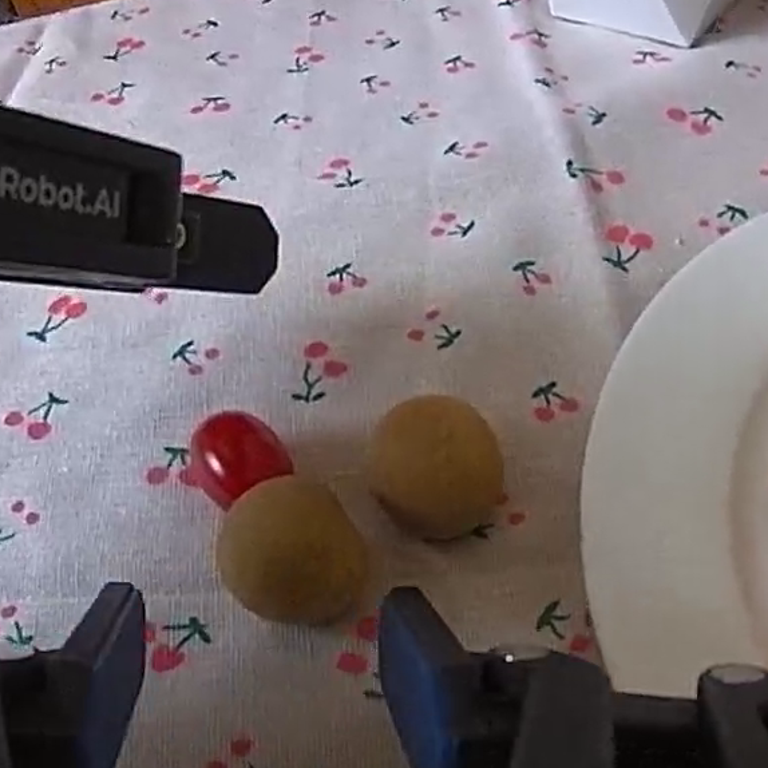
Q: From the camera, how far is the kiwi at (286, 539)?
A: 179 mm.
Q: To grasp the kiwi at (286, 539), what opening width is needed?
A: It's about 26 mm across.
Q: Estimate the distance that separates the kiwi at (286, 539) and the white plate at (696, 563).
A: Straight line: 77 mm.
